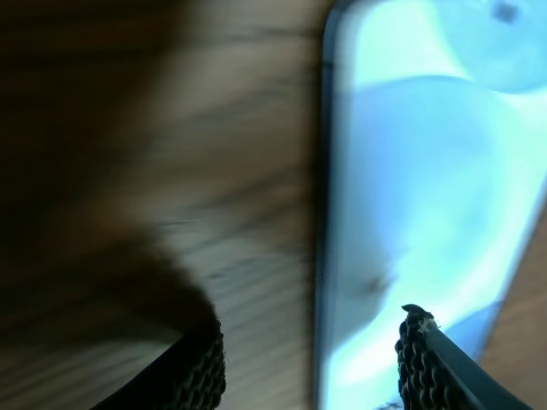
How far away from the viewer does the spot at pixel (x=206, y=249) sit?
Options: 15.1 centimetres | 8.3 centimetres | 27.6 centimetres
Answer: 8.3 centimetres
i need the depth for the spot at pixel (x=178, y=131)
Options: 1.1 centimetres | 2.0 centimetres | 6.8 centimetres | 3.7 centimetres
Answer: 6.8 centimetres
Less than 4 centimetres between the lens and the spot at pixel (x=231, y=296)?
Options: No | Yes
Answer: No
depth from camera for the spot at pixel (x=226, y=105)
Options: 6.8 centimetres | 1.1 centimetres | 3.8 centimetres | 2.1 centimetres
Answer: 6.8 centimetres
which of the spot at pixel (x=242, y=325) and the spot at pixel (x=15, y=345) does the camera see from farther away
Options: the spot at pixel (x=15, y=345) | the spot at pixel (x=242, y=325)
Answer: the spot at pixel (x=242, y=325)
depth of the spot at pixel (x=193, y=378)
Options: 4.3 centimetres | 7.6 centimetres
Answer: 7.6 centimetres
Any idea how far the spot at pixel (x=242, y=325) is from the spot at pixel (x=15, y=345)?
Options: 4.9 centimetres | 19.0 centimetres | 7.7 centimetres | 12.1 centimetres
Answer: 4.9 centimetres
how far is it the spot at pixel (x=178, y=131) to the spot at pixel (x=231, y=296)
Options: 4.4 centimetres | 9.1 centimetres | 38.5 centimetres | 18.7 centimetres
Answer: 4.4 centimetres
